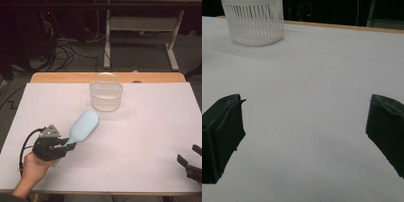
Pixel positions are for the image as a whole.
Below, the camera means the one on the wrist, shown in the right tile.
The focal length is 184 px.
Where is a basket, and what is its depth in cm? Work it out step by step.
Pixel: (252, 21)
Edge pixels: (227, 23), (283, 23)
Size in pixels = 283 - 227 = 56 px
True size ≈ 11.7 cm
Distance = focal length × true size / size in pixels = 184 × 11.7 / 56 = 38.4 cm
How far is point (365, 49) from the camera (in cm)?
34.3
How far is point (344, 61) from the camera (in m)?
0.308
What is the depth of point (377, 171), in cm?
15.2
